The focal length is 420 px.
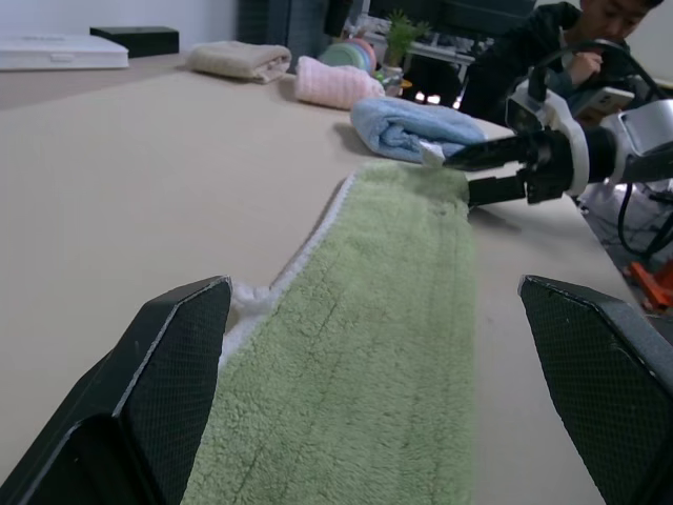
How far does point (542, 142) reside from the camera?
1.111 ft

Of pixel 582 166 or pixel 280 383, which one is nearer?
pixel 280 383

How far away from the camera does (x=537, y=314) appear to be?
92 mm

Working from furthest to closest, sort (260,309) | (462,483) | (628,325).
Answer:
(260,309) → (462,483) → (628,325)

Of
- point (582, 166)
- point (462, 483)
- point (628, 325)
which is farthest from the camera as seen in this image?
point (582, 166)

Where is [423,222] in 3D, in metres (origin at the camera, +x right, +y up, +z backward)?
(0.070, 0.025, -0.331)

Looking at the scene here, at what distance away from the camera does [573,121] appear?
33.9cm

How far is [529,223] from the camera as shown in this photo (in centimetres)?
38.7

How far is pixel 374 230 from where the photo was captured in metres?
0.306

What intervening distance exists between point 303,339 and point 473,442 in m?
0.087

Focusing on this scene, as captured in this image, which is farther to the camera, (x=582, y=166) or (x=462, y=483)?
(x=582, y=166)

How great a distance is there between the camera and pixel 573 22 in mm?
1045

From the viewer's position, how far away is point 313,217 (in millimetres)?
313

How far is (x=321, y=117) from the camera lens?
1.906 ft

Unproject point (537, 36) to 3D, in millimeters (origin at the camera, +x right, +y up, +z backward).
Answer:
(524, 567, -1058)

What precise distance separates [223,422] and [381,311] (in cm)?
10.5

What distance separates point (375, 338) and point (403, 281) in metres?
0.059

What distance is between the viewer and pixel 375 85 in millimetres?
651

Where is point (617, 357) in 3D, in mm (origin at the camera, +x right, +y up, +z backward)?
(46, -17, -67)

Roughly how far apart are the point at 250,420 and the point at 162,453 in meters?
0.098

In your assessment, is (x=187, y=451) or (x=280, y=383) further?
(x=280, y=383)

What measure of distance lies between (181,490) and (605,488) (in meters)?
0.072
